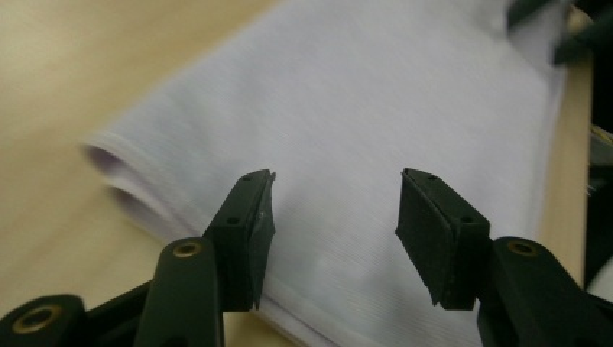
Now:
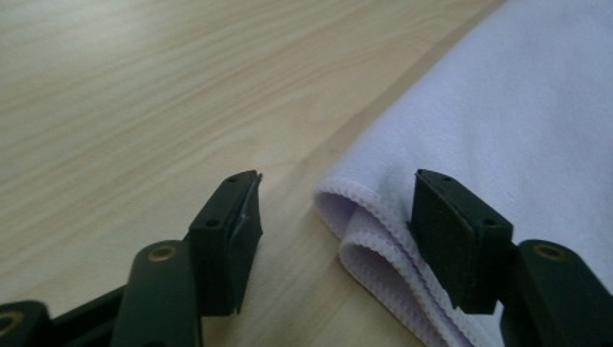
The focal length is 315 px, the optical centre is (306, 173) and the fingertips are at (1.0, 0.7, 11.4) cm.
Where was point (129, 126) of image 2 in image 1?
out of view
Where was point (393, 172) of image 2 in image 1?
[175, 138]
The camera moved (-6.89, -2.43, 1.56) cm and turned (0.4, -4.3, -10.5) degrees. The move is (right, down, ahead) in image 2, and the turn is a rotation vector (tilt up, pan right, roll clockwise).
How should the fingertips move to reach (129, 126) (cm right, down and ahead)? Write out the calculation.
Match in image 1: out of view, so can't triangulate
Depth by eye ~ 12.1 cm
Right of the camera = (x - centre x) * depth / focal length = (129 - 306) * 12.1 / 315 = -6.8 cm
Down from the camera = (y - centre y) * depth / focal length = (126 - 173) * 12.1 / 315 = -1.8 cm
Offset = (right, down, depth) - fingertips = (-6.8, -1.8, 12.1) - (1.0, 0.7, 11.4) = (-7.8, -2.5, 0.7) cm
If I closed now, would that point be between the fingertips? no
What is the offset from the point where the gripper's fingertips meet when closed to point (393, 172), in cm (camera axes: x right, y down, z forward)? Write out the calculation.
Match in image 1: (175, 138)
Lens distortion: small
With the camera's turn undone = (175, 138) rotated by (-0.4, 4.3, 10.5) degrees = (210, 121)
Disparity in x = 210 - 393 = -183 px
Pixels from centre = 210 - 306 = -96 px
Depth = (focal length * move right - pixels from centre * move ahead) / disparity = (315 * (-6.89) - (-96) * 1.56) / (-183) = (-2170.35 - (-149.76)) / (-183) = -2020.59 / (-183) = 11.0 cm
Right of the camera = (x - centre x) * depth / focal length = (393 - 306) * 11.0 / 315 = 3.0 cm
Down from the camera = (y - centre y) * depth / focal length = (172 - 173) * 11.0 / 315 = 0.0 cm
Offset = (right, down, depth) - fingertips = (3.0, 0.0, 11.0) - (1.0, 0.7, 11.4) = (2.0, -0.7, -0.4) cm
If I closed now, would that point be between the fingertips? maybe
